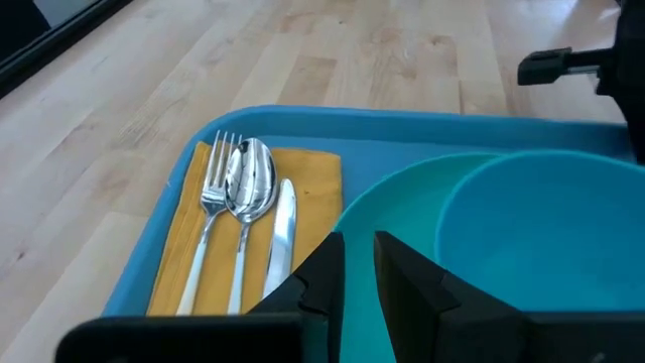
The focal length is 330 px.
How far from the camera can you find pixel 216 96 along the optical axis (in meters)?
0.353

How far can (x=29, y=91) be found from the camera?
0.365 m

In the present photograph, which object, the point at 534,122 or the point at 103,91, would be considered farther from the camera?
the point at 103,91

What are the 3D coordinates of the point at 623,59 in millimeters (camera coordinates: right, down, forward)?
(201, -84, 217)

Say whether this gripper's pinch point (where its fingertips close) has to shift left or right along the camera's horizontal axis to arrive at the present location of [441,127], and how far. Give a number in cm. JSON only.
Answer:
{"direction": "right", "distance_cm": 9.1}

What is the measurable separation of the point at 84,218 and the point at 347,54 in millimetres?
321

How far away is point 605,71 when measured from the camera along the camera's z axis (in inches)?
9.78

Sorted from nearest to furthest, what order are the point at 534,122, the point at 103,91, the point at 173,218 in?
1. the point at 173,218
2. the point at 534,122
3. the point at 103,91

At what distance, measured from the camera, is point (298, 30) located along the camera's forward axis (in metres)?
0.439

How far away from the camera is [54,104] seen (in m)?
0.349

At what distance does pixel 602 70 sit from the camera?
0.824ft

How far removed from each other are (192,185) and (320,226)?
0.341 feet

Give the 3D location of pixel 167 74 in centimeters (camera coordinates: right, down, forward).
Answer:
(-18.5, -13.0, 38.1)

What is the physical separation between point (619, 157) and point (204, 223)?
13.84 inches

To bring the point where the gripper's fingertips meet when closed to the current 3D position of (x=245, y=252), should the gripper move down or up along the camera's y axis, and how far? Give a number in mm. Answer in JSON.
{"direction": "down", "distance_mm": 27}

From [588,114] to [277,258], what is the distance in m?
0.336

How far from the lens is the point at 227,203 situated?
244 millimetres

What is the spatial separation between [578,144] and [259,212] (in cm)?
28.1

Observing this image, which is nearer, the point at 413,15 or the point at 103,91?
the point at 103,91

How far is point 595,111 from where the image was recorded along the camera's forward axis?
326mm

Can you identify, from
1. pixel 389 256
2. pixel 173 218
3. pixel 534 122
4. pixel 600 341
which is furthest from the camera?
pixel 534 122

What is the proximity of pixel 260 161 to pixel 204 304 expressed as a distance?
106 mm

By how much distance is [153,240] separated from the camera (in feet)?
0.718

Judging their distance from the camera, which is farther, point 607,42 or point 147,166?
point 607,42

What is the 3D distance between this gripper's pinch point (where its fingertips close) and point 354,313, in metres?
0.100

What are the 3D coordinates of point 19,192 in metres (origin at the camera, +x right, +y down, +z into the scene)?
(-0.260, 0.006, 0.274)

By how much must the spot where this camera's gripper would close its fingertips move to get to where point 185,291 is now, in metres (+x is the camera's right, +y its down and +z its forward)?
(-0.098, 0.049, 0.096)
